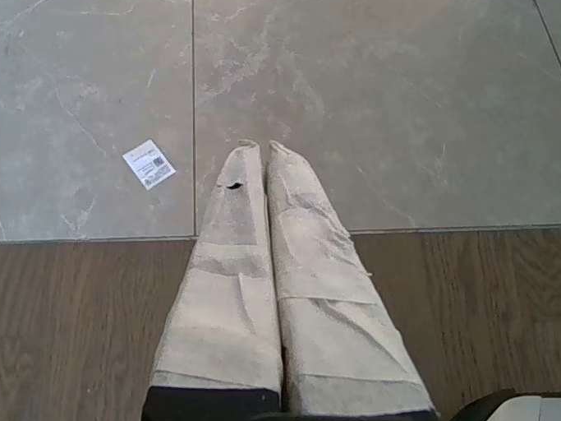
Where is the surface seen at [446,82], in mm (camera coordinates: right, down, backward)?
(265, -208, -903)

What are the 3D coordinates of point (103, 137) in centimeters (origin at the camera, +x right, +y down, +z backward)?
(-27.4, -11.1, -79.1)

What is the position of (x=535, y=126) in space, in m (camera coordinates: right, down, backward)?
(0.392, -0.132, -0.883)

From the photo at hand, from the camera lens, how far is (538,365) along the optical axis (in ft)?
2.388

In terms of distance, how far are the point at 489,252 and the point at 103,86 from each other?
631 millimetres

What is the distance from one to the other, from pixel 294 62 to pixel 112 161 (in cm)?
34.3

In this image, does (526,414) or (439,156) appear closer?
(526,414)

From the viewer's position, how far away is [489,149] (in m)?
0.857

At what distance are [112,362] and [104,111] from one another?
386 millimetres

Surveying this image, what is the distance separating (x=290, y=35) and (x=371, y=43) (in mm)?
138

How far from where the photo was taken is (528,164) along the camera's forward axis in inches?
33.55

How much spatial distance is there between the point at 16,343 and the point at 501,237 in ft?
2.206

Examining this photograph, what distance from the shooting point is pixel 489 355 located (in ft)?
2.382

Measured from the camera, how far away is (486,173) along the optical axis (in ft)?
2.748

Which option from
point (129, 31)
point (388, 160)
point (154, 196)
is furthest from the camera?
point (129, 31)

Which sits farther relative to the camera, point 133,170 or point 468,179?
point 468,179

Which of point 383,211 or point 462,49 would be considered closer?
point 383,211

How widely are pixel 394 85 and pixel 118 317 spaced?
56.4 cm

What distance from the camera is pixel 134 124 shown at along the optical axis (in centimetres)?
80.7

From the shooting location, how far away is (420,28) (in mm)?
949

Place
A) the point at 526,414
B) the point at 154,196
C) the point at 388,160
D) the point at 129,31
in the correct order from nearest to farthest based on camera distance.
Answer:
the point at 526,414
the point at 154,196
the point at 388,160
the point at 129,31

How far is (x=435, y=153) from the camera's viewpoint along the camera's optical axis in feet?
2.768

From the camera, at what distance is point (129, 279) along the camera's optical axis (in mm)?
703
